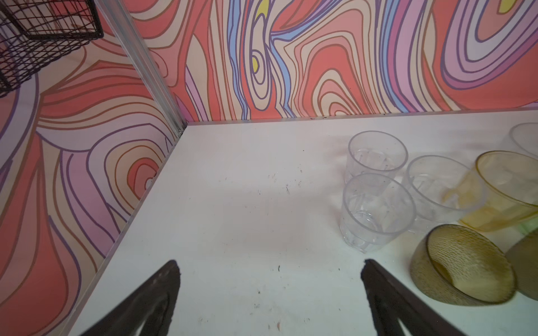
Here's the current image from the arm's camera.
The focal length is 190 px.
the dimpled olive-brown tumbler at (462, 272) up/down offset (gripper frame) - 129mm down
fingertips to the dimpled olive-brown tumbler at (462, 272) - 287mm
